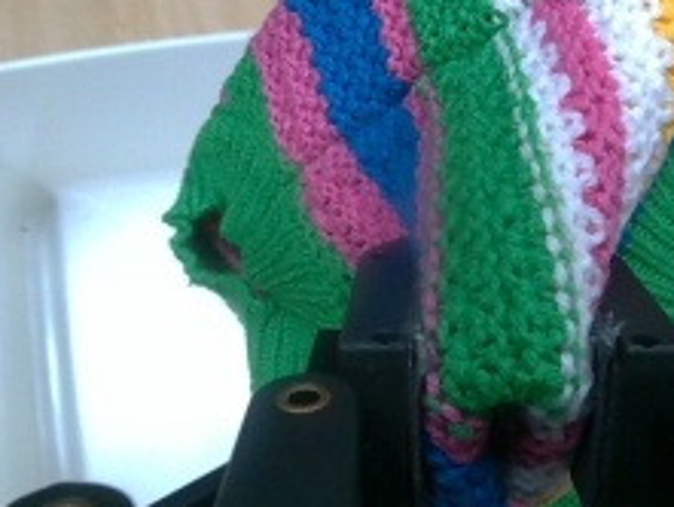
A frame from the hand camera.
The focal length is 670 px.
how far away is the knitted garment at (507, 206) from the camera in this shot
In millimeters, please. Number only.
Answer: 78
Tell me how far into the scene the spot at pixel (86, 331) sits, measured from the camera. In millimeters, please. Number only.
Answer: 348
What distance separates the spot at pixel (651, 59) from the camera (millimeters)? Number only.
Answer: 78
Would you say the spot at pixel (660, 77) or the spot at pixel (138, 215) is farther from the camera?
Answer: spot at pixel (138, 215)
What's the camera's distance to the spot at pixel (208, 74) (millimeters)? Number only.
Answer: 321
What's the distance between the knitted garment at (507, 206) and the spot at pixel (651, 59) (millimeters)? Number only.
Answer: 26
Distance of the spot at pixel (407, 429) from the lens (millimeters)? Number only.
Answer: 76
Find the distance between the spot at pixel (660, 77) and the spot at pixel (138, 215). In millimeters, please. Number only.
Answer: 329
